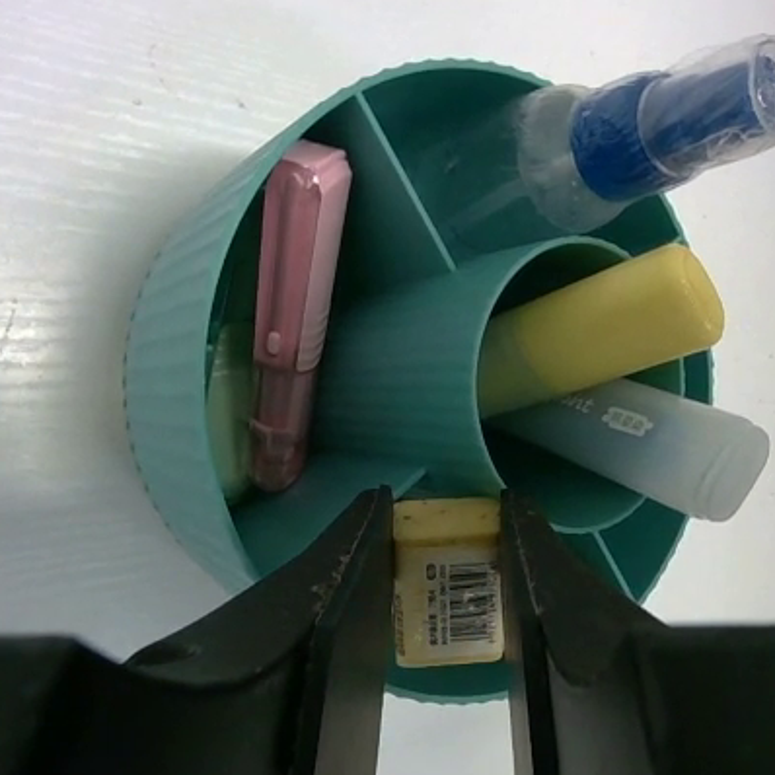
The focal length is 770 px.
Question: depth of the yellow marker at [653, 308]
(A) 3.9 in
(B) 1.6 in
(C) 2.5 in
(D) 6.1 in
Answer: D

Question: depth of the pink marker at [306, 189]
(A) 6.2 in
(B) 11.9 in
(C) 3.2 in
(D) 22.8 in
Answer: A

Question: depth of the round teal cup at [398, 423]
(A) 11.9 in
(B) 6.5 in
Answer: B

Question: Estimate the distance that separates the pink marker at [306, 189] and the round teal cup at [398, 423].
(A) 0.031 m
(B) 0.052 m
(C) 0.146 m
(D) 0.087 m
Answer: B

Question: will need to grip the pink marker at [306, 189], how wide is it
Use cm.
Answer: 1.5 cm

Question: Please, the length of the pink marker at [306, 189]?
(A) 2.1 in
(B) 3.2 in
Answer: B

